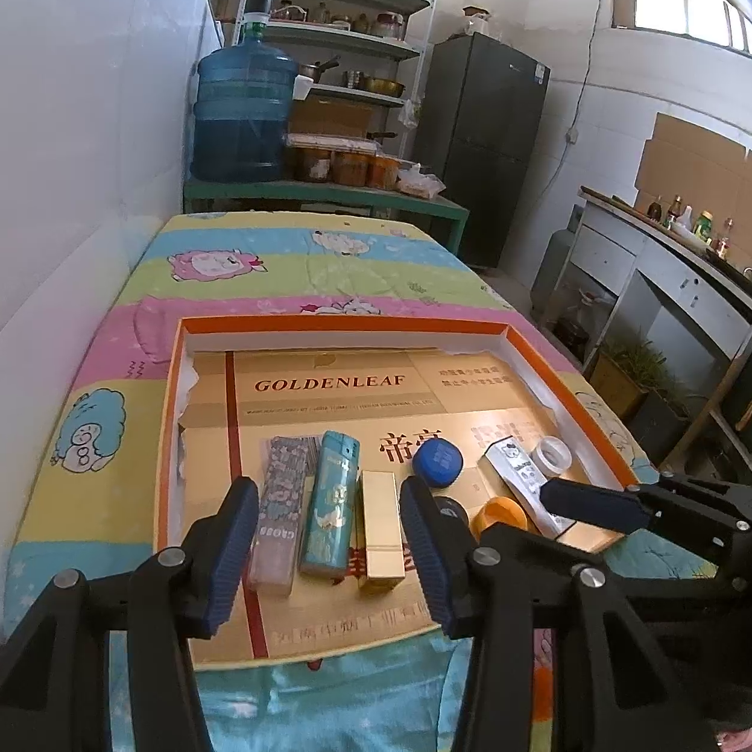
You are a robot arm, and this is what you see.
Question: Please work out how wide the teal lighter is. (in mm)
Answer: 22 mm

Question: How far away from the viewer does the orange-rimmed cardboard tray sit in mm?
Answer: 292 mm

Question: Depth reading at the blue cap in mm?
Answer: 205 mm

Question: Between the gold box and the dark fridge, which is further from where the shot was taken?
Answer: the dark fridge

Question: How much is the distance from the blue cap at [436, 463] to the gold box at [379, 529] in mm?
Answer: 60 mm

